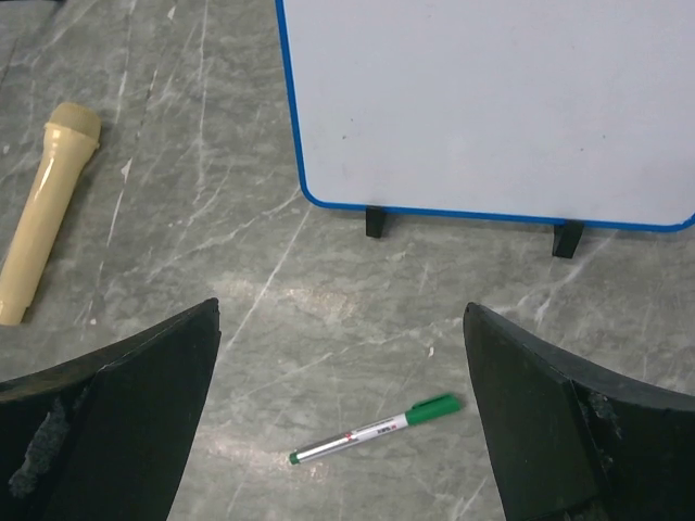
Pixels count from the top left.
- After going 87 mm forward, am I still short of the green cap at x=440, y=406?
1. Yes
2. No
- 2.
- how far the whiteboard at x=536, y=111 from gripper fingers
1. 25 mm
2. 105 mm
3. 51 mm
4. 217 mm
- 4.
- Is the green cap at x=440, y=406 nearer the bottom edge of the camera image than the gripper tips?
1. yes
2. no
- 1.
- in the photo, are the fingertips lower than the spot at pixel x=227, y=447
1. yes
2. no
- 2.
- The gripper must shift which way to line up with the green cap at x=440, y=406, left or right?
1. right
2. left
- 1.
